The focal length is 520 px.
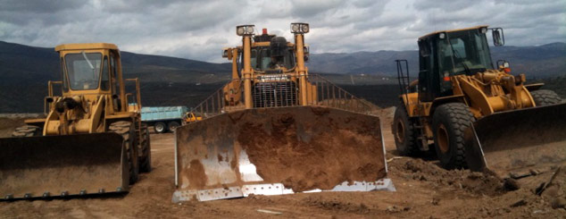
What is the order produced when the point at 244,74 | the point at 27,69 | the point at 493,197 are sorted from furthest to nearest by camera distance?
1. the point at 27,69
2. the point at 244,74
3. the point at 493,197

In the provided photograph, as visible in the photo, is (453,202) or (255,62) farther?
(255,62)

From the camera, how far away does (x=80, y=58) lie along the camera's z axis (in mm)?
10422

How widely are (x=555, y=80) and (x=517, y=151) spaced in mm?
27711

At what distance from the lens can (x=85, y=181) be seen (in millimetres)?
8688

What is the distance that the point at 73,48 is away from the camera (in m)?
10.3

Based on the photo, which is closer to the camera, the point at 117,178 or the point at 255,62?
the point at 117,178

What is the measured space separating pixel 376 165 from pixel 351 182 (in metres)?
0.48

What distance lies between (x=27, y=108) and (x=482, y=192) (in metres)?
44.6

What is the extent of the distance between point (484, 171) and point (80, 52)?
7.76 meters

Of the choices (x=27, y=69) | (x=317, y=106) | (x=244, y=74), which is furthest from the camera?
(x=27, y=69)

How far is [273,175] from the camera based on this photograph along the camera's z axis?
8023mm

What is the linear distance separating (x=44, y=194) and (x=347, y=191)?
15.7 ft

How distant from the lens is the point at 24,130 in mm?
9258

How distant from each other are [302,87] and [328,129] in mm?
2583

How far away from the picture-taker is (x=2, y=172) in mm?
8586

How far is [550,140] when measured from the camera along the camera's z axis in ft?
28.0

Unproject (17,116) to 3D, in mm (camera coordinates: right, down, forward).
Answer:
(-16091, 433, 31781)

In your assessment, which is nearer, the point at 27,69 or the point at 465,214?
the point at 465,214

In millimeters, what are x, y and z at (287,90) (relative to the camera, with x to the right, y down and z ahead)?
(101, -387, 10828)

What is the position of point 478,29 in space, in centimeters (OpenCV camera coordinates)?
(403, -166, 1084)

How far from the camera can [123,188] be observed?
8586 millimetres

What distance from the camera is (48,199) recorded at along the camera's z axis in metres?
8.39
